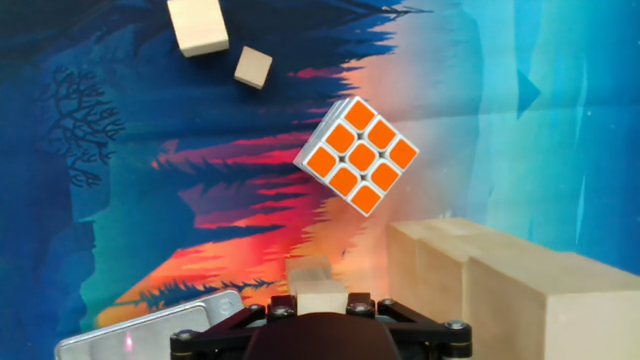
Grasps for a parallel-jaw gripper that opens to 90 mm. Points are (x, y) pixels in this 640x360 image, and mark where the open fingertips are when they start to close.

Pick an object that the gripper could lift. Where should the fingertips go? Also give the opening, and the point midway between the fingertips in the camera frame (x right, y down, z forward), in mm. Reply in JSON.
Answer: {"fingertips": [[223, 58], [280, 81]], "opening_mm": 42, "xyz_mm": [-50, -81, 313]}

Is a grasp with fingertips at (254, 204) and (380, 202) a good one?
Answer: No

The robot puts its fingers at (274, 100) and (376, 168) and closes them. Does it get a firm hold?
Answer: No

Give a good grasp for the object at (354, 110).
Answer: [[288, 171], [411, 142]]

